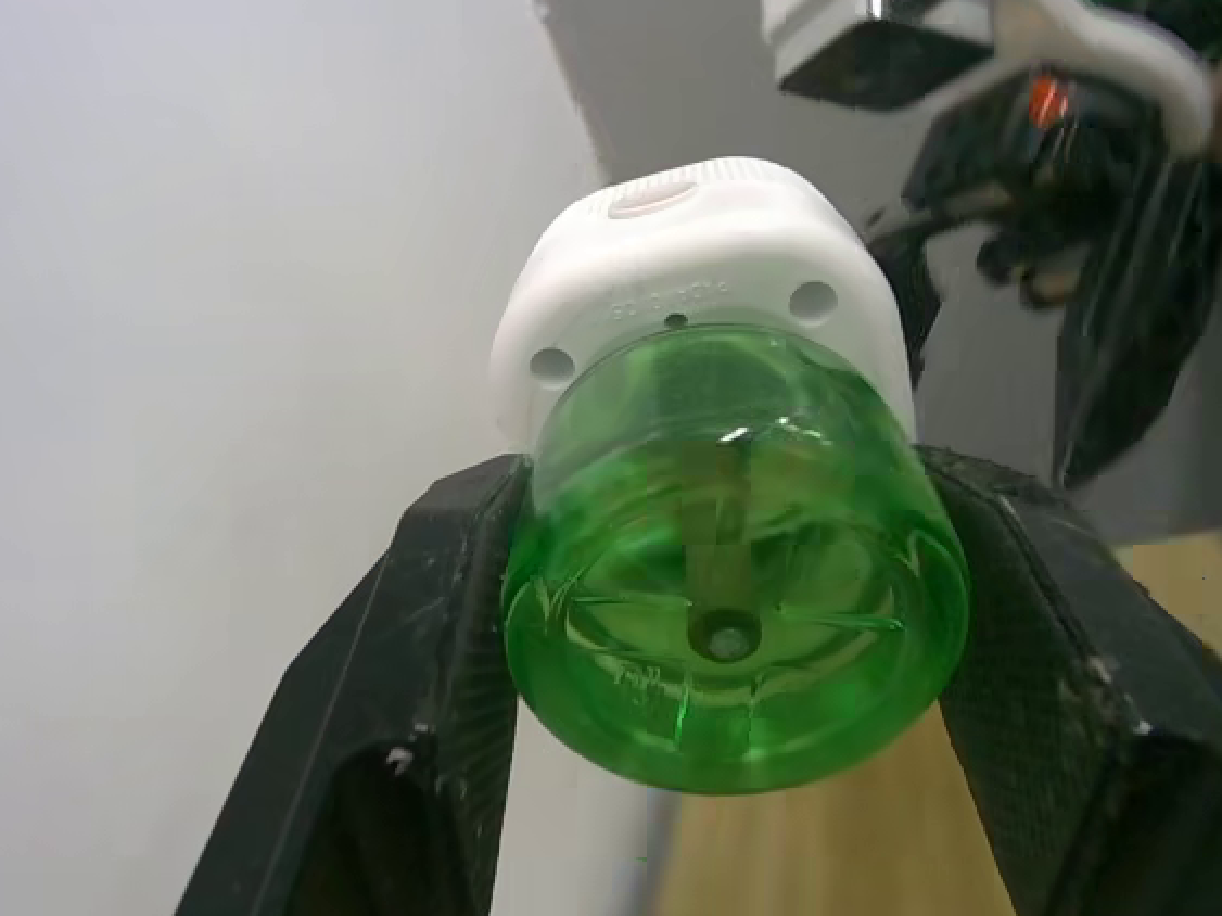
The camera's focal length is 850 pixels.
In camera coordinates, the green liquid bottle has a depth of 3 inches.
